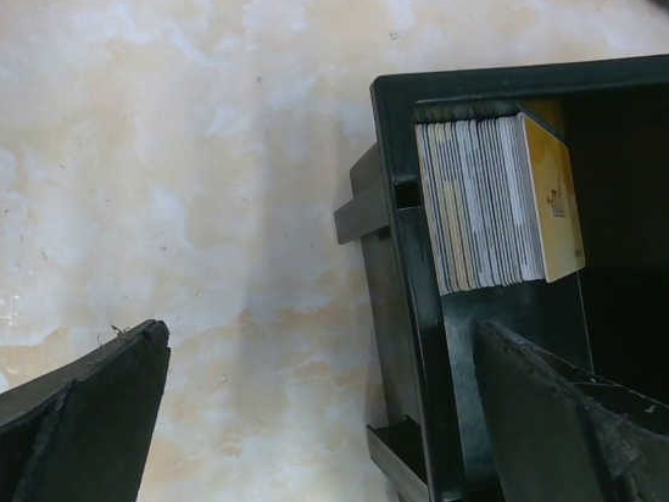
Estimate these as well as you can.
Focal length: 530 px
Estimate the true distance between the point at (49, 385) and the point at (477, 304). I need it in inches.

7.1 in

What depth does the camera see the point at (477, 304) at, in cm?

23.2 cm

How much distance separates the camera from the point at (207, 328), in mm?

210 mm

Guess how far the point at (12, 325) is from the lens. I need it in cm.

19.5 cm

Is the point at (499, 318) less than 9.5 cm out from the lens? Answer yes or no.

No

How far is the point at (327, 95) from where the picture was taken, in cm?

22.7 cm

